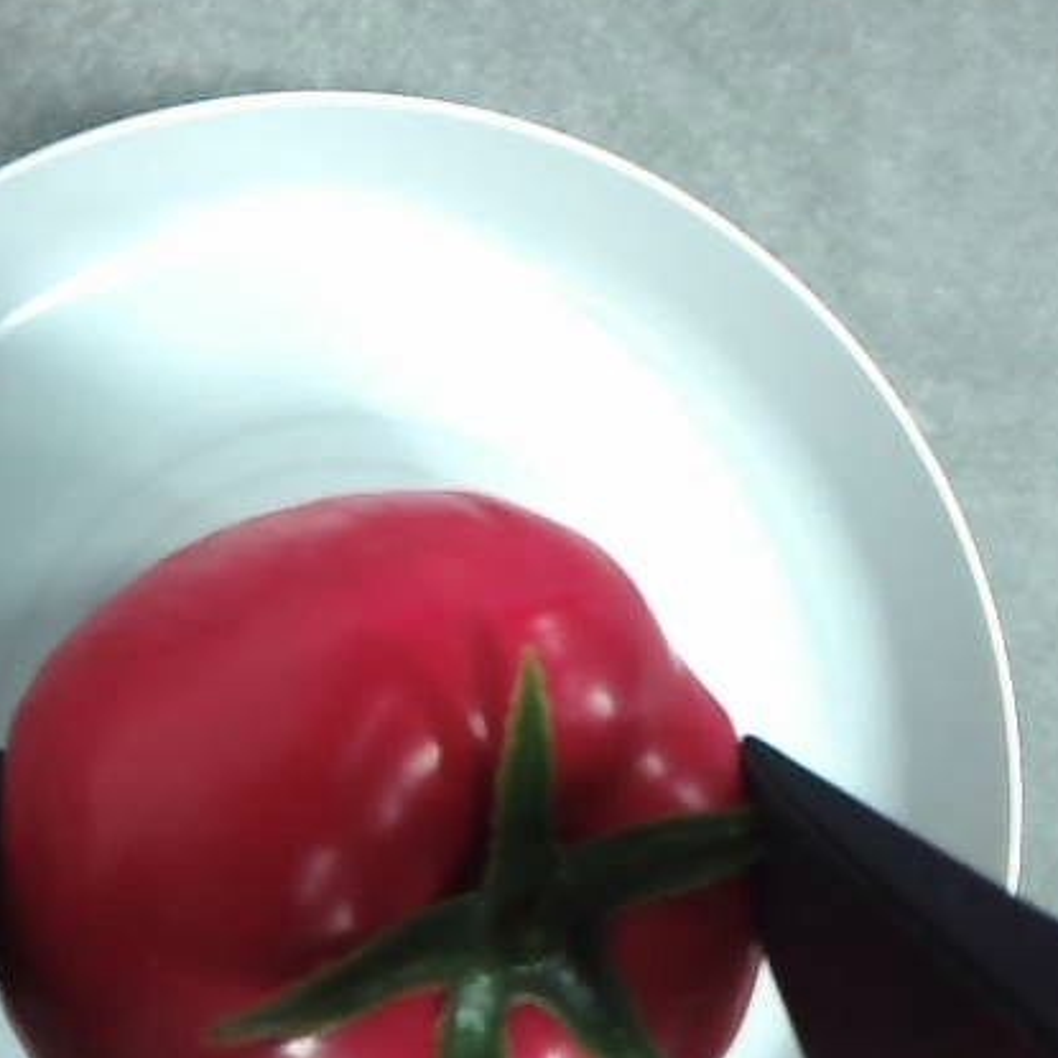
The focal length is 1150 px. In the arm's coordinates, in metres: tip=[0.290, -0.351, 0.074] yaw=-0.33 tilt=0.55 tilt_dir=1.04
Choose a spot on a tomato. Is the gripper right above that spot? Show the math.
Tomato: pixel (263, 753)
Spot straight below the gripper: (390, 776)
Error right in the image ≈ -0.014 m
Error up in the image ≈ 0.003 m
Image right, in the arm's axes = (cos(yaw), sin(yaw)) = (cos(-0.33), sin(-0.33)) = (0.946, -0.324)
Image up, in the arm's axes = (-sin(yaw), cos(yaw)) = (0.324, 0.946)
Move = error right × image right + error up × image up = -0.014 × (0.946, -0.324) + 0.003 × (0.324, 0.946) = (-0.012, 0.007) m
Target = tip + move = (0.290, -0.351) + (-0.012, 0.007) = (0.278, -0.344) m
Distance to move = √((-0.012)² + 0.007²) = 0.014 m
Lined up (within 0.02 m)? 0.014 < 0.02, so yes
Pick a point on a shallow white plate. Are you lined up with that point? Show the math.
Shallow white plate: pixel (200, 317)
Spot straight below the gripper: (390, 776)
Error right in the image ≈ -0.023 m
Error up in the image ≈ 0.063 m
Image right, in the arm's axes = (cos(yaw), sin(yaw)) = (cos(-0.33), sin(-0.33)) = (0.946, -0.324)
Image up, in the arm's axes = (-sin(yaw), cos(yaw)) = (0.324, 0.946)
Move = error right × image right + error up × image up = -0.023 × (0.946, -0.324) + 0.063 × (0.324, 0.946) = (-0.001, 0.067) m
Target = tip + move = (0.290, -0.351) + (-0.001, 0.067) = (0.289, -0.284) m
Distance to move = √((-0.001)² + 0.067²) = 0.067 m
Lined up (within 0.02 m)? 0.067 ≥ 0.02, so no
